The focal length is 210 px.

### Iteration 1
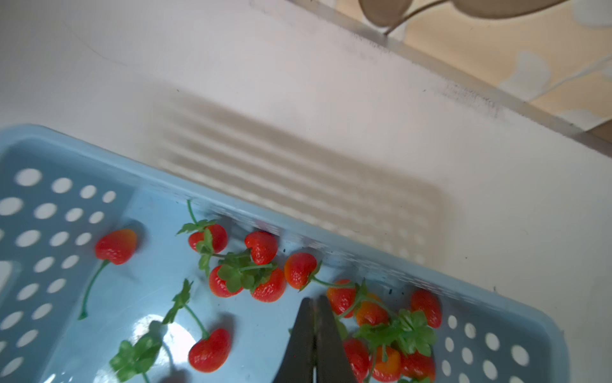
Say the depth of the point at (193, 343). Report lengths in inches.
6.2 inches.

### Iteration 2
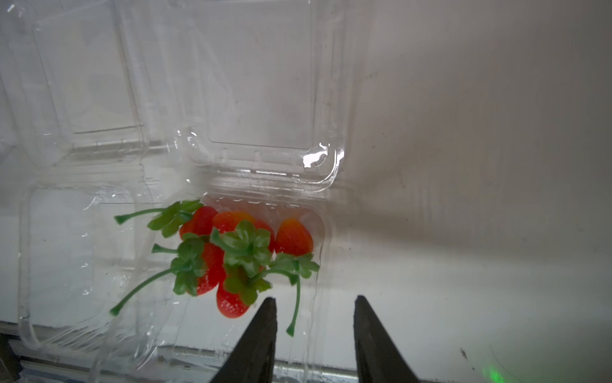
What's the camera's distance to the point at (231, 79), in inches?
4.7 inches.

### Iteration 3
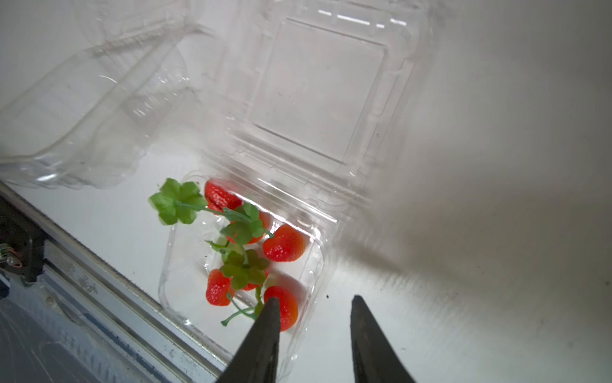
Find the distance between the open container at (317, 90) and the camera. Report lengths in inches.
5.1 inches.
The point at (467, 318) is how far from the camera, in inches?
4.8 inches.
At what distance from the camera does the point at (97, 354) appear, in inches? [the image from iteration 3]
9.1 inches.
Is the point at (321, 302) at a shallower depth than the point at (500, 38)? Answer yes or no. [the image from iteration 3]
No.
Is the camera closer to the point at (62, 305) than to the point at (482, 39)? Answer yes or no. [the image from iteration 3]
No.
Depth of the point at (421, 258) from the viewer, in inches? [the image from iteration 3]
4.9 inches.
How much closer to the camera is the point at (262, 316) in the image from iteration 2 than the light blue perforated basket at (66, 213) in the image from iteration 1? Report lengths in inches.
1.9 inches.
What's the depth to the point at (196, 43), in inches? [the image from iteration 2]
4.7 inches.
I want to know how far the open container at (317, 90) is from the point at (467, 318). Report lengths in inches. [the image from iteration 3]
5.9 inches.
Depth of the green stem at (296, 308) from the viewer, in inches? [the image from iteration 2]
6.1 inches.
